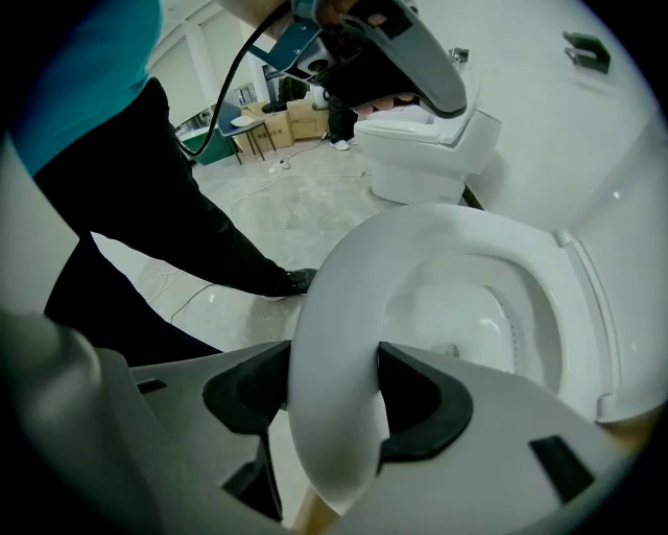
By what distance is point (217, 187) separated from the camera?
4.426 feet

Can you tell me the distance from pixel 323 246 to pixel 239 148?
8.018ft

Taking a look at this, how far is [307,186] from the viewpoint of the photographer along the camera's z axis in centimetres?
112.1

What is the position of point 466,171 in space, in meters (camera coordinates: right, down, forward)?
(0.695, -0.500, 0.617)

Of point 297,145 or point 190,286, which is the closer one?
point 190,286

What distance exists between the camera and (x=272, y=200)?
3.462 feet

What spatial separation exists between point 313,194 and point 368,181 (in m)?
0.44

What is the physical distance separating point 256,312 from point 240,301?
106 mm

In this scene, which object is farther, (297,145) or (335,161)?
(297,145)

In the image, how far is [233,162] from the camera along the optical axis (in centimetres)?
175.5

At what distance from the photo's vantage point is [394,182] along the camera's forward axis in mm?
852

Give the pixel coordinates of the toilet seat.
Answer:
[334,354]

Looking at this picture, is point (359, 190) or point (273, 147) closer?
point (359, 190)

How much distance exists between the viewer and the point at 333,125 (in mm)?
1409

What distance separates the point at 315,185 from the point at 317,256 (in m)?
0.68

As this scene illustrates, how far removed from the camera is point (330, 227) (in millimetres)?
855

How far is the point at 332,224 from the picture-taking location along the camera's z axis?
2.848 feet

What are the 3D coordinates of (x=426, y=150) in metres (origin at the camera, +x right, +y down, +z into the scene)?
(0.443, -0.560, 0.602)
